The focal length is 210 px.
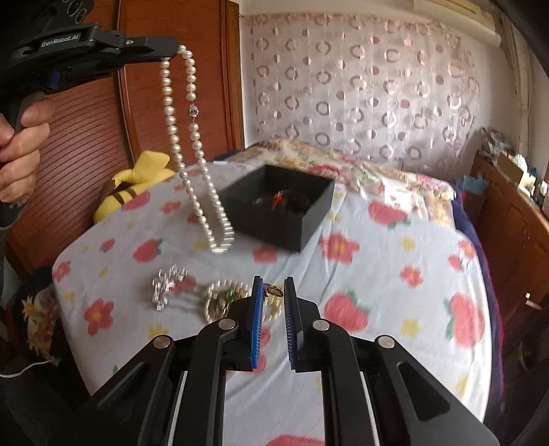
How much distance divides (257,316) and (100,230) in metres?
0.41

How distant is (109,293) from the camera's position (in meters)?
0.21

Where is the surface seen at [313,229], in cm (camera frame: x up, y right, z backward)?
(0.2, 5.5, -28.6)

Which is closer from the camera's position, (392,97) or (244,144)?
(392,97)

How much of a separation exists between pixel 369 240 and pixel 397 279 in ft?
0.25

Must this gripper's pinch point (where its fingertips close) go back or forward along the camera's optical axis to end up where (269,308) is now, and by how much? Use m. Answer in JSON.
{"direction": "forward", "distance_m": 0.077}

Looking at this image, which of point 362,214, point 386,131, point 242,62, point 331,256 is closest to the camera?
point 331,256

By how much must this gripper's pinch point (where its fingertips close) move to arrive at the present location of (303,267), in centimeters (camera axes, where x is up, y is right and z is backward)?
(-0.7, 3.4, -11.9)

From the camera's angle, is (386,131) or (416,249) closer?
(416,249)

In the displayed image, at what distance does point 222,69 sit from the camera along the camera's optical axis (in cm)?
99.0

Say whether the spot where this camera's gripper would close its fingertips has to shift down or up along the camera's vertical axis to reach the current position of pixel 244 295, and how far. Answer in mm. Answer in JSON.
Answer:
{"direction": "down", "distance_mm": 31}

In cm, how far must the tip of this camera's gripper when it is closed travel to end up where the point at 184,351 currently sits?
7.2

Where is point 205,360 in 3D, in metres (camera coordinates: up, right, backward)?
(-0.042, -0.022, -0.057)

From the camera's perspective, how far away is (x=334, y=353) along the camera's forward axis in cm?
6.1

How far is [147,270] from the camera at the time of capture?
244 millimetres

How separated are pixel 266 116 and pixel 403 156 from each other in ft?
4.83

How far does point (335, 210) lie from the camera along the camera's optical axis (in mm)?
343

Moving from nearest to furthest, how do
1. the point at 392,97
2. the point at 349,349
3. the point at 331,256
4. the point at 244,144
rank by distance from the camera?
the point at 349,349 → the point at 331,256 → the point at 392,97 → the point at 244,144

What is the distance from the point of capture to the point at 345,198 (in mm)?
372

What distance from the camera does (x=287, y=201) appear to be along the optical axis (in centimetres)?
32.7

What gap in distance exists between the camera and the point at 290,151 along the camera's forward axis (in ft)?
4.17

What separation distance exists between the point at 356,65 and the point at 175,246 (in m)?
2.04

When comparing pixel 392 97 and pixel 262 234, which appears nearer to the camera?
pixel 262 234

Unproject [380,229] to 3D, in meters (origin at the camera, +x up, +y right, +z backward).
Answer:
(0.003, 0.166, -0.302)

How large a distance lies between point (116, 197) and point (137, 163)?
142 millimetres

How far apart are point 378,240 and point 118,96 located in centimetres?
103.3

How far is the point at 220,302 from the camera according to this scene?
8.04 inches
